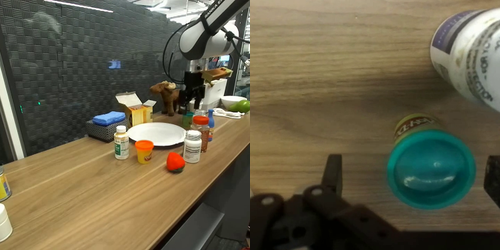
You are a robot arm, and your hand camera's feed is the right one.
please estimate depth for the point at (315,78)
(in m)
Roughly 0.199m from the viewpoint.

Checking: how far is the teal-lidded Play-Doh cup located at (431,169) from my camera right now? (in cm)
The depth is 16.5cm.

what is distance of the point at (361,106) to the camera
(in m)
Estimated at 0.206m.

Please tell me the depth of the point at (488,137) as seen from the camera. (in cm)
The point at (488,137) sits about 21.4cm away.

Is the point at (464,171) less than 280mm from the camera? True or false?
True.

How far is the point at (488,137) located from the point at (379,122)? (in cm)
roughly 8.2cm

